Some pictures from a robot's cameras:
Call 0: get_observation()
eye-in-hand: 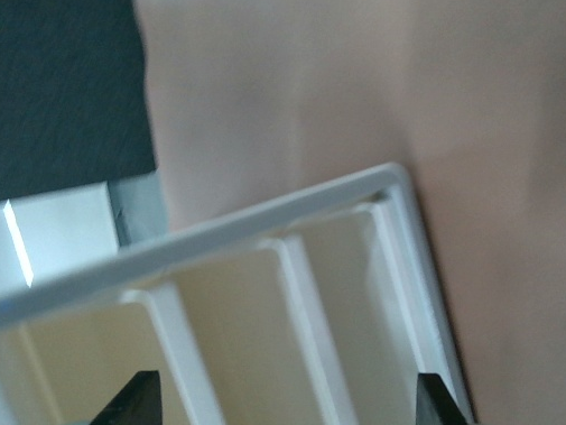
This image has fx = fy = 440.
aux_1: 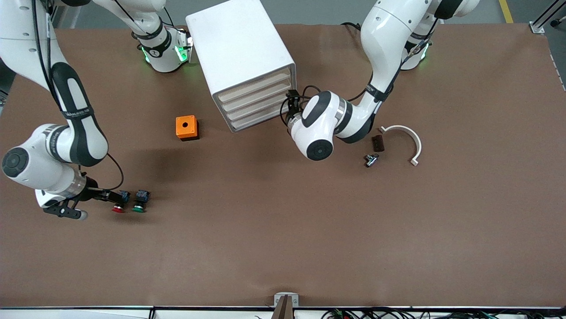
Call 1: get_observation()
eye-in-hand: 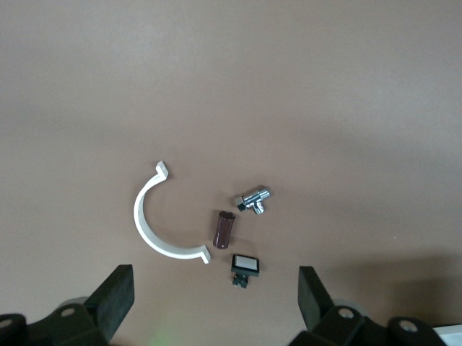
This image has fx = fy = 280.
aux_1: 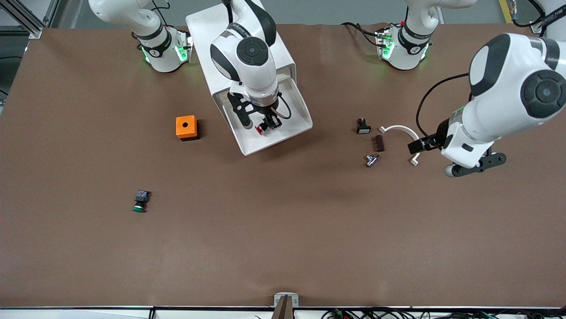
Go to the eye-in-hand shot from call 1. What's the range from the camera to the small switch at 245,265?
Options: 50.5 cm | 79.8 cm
50.5 cm
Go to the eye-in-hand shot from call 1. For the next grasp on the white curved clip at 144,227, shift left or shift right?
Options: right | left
left
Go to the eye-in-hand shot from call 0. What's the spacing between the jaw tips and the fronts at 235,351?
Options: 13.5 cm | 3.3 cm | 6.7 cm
6.7 cm
